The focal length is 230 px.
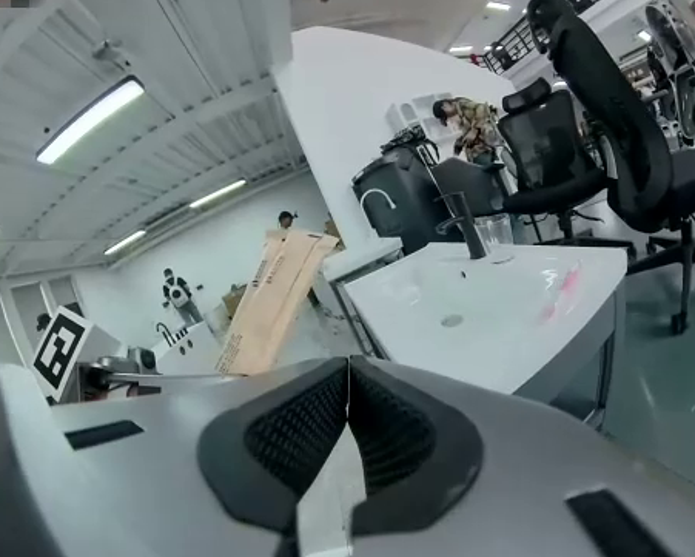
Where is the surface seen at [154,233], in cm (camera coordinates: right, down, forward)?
(-415.2, -82.9, 413.1)

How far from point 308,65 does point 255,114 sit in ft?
3.29

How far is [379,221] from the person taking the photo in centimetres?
178.3

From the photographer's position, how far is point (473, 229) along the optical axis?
0.54m

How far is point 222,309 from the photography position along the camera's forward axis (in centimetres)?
490.1

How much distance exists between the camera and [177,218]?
4175 mm

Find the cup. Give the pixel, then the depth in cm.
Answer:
(496, 238), 47.4 cm

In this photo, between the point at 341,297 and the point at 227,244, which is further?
the point at 227,244

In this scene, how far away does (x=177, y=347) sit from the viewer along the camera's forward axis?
7.615ft

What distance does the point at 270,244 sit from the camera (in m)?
0.22

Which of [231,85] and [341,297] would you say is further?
[231,85]

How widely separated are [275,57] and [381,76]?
1.76m

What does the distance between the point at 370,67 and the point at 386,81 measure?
30.6 centimetres

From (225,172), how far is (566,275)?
4705 mm

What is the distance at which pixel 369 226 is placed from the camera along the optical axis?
1.99 metres

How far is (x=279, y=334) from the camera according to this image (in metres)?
0.17

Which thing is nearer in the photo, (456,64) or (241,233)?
(456,64)

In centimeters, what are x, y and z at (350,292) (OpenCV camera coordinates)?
(1.0, 4.8, 79.3)
